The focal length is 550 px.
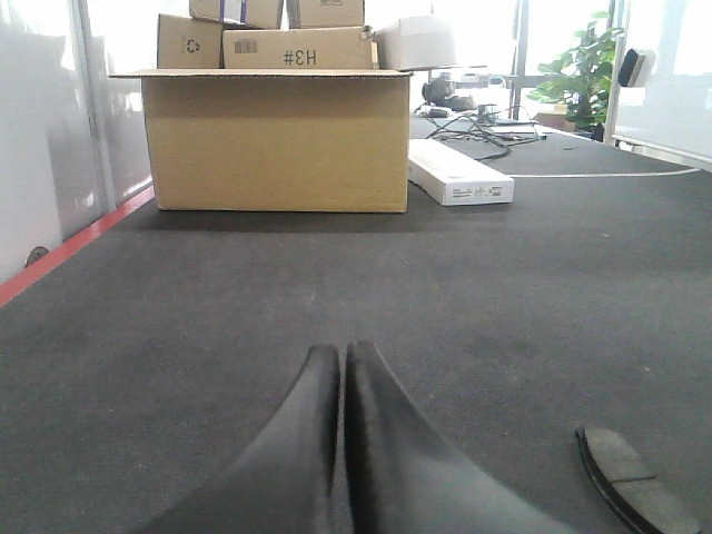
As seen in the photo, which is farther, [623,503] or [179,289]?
[179,289]

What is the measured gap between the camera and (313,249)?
799mm

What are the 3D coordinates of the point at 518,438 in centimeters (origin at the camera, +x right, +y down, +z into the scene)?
(12.8, 14.1, 39.7)

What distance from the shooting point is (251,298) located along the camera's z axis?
63.6 cm

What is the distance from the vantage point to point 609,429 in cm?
40.7

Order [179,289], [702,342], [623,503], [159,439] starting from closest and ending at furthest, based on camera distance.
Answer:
[623,503]
[159,439]
[702,342]
[179,289]

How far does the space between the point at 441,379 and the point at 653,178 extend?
1064 mm

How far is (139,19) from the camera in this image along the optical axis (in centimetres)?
125.5

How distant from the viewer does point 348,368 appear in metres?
0.110

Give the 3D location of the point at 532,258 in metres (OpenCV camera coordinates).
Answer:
(0.265, 0.022, 0.764)

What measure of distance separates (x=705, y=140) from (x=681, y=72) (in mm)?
228

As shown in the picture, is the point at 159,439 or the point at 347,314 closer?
the point at 159,439

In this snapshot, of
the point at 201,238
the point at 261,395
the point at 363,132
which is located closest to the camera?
the point at 261,395

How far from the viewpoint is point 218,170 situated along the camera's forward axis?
0.974 meters

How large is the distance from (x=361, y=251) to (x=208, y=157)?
355mm

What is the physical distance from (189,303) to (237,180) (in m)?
0.396

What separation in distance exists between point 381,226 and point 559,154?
95.6 centimetres

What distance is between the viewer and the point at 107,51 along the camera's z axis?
3.573 feet

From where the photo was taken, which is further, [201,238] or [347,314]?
[201,238]

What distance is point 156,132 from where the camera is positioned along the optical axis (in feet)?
3.141

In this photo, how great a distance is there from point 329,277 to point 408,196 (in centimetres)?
46.3

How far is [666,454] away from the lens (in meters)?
0.381

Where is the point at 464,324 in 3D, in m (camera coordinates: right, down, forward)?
(0.127, 0.084, 0.569)
